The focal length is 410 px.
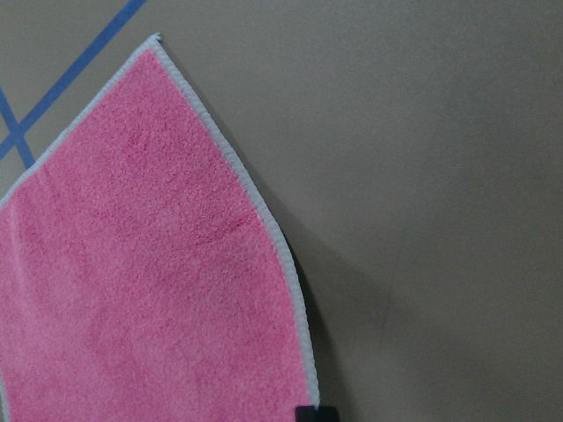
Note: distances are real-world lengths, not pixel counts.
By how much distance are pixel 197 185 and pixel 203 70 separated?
6.7 cm

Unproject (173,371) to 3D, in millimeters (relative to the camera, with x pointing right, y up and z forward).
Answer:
(-61, -91, 227)

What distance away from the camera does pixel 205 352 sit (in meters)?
0.219

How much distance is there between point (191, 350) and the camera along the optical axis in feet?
0.730

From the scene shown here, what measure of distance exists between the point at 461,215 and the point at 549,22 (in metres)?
0.088

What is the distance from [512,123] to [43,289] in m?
0.295

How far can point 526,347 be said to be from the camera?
0.552ft

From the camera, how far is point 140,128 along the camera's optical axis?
244mm

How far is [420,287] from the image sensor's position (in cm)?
18.5

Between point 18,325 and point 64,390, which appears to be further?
point 18,325

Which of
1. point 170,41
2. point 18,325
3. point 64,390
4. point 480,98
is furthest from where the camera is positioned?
point 18,325

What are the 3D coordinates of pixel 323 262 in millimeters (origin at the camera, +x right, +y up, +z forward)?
(21, -26, 203)

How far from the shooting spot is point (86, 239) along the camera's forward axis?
259mm

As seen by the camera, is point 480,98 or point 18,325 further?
point 18,325

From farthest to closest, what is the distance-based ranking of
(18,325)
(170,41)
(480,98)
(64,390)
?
(18,325) > (64,390) > (170,41) > (480,98)

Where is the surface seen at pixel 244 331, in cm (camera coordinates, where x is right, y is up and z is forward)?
(-1.9, -6.3, 21.1)

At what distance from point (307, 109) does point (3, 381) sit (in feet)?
0.953

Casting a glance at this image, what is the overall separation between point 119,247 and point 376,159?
0.160 m

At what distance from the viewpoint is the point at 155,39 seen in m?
0.246

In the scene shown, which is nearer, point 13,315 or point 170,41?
point 170,41

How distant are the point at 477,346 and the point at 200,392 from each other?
142 millimetres

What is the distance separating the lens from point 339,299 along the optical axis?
199 mm

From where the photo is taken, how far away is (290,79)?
21.2 centimetres
